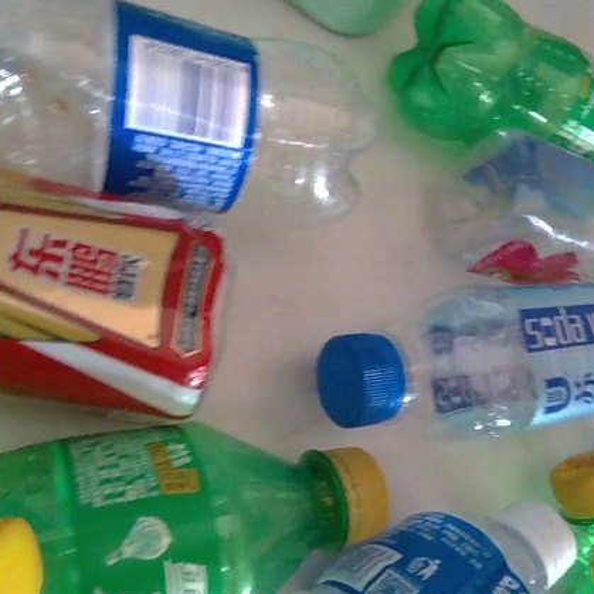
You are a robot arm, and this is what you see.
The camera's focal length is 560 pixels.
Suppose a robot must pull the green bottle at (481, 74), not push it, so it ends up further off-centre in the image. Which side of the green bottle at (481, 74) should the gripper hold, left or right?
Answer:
Right.
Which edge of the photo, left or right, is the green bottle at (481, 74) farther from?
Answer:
Left.
